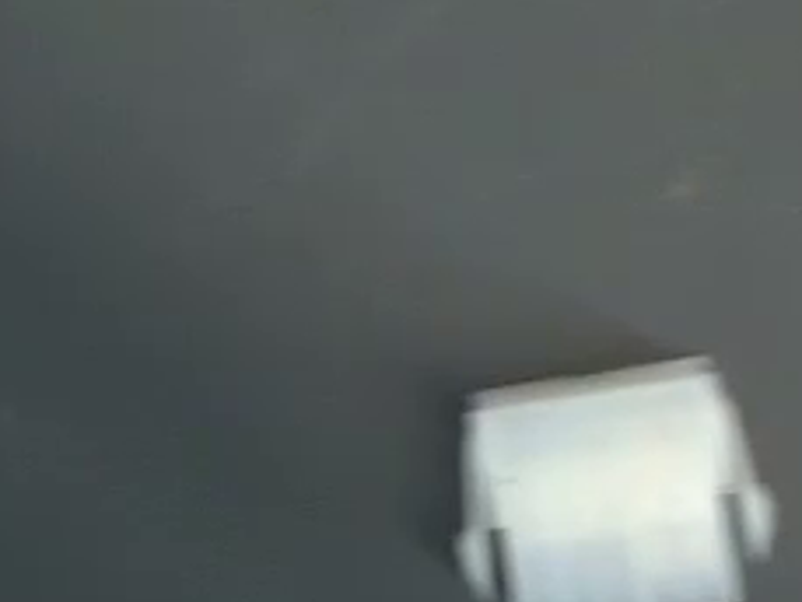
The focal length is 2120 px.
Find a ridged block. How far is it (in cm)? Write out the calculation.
Pixel: (607, 502)
Edge pixels: (459, 523), (756, 474)
Span in the image = sqrt((756 - 459)^2 + (523 - 474)^2) = 301 px
Real span: about 3.0 cm
Distance from the camera = focal length * real span / span in the image = 2120 * 3.0 / 301 = 21.1 cm
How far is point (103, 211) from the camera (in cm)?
20.9
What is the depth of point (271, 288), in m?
0.211
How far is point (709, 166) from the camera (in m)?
0.209
